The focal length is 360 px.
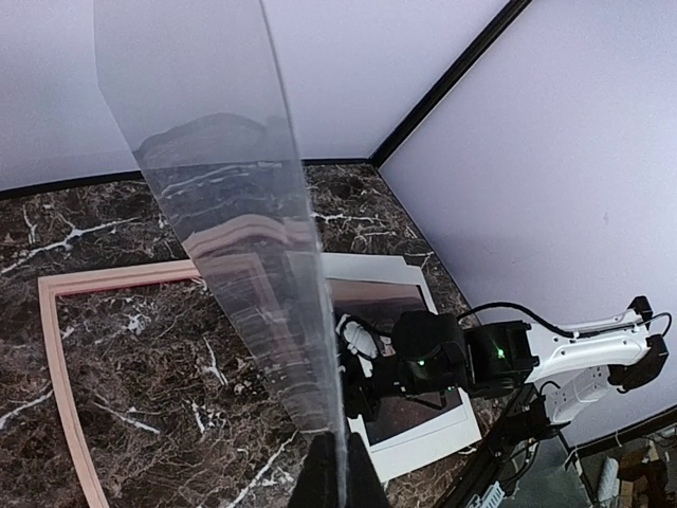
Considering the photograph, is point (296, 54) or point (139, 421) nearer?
point (139, 421)

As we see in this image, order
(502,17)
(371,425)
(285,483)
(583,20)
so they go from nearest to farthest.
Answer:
(285,483)
(371,425)
(583,20)
(502,17)

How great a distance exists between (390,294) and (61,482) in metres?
0.64

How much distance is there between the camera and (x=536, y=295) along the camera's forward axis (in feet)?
2.56

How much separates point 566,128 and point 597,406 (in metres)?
0.69

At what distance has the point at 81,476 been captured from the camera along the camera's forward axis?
0.908 feet

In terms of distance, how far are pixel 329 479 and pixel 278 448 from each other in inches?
16.45

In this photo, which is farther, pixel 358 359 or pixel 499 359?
pixel 358 359

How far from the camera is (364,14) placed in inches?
20.70

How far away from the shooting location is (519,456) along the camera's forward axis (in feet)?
2.07

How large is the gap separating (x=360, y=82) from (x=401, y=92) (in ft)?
0.53

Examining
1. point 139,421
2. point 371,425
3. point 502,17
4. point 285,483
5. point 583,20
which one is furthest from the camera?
point 502,17

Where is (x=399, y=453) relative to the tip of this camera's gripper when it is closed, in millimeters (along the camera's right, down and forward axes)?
(108, 258, 415)

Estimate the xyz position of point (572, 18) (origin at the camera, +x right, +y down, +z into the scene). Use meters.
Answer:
(0.556, -0.540, 0.574)

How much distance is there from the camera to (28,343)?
319mm

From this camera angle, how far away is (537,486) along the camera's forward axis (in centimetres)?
61.7

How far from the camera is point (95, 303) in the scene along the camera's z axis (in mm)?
398

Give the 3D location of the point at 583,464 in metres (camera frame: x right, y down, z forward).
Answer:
(0.733, 0.602, 0.747)

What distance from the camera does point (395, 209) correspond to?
2.975 feet

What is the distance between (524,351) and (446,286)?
1.599ft

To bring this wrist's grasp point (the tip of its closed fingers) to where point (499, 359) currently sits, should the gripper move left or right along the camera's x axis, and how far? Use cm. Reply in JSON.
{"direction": "right", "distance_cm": 18.5}

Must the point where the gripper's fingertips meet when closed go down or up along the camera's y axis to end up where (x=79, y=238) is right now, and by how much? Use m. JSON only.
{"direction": "up", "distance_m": 0.077}

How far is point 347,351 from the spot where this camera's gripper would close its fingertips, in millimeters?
359

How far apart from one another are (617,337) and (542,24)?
717mm

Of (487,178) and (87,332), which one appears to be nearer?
(87,332)

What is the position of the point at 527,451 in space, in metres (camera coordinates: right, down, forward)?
(0.438, 0.433, 0.639)

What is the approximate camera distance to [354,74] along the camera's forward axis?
663mm
